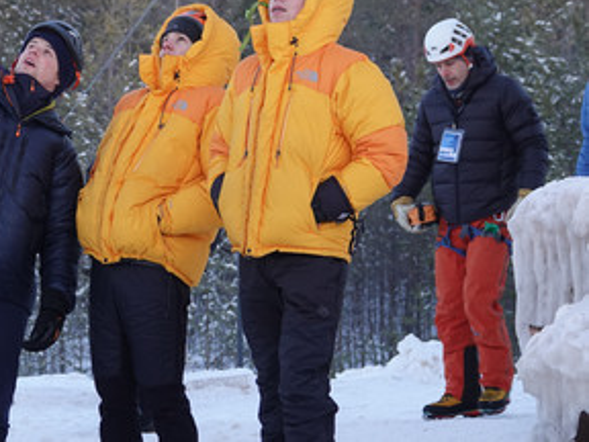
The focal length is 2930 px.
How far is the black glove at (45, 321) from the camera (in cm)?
950.0
